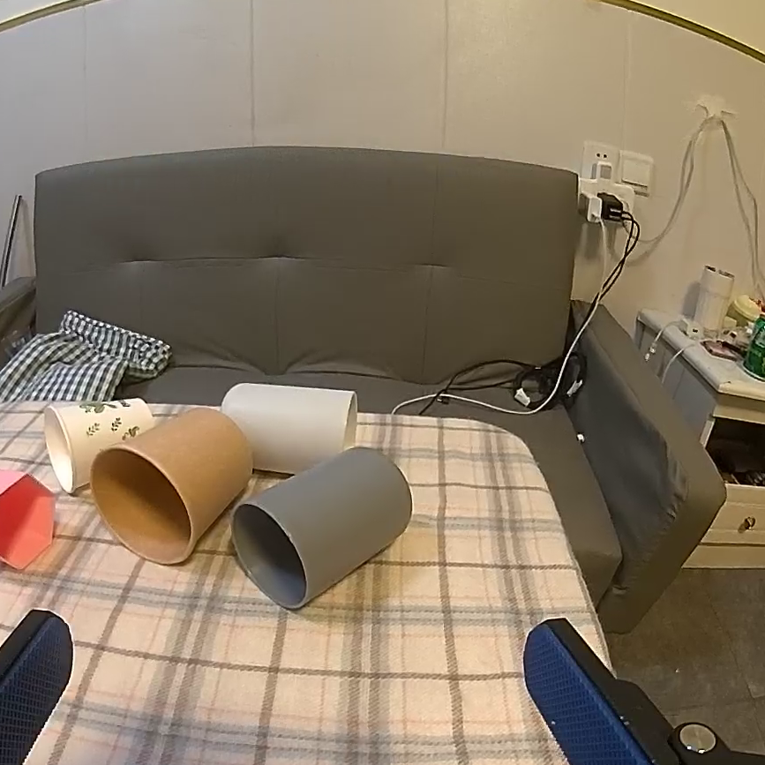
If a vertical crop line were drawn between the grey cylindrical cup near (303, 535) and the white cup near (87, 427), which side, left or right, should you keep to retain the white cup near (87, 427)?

left

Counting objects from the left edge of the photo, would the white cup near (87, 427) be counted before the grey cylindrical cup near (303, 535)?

yes

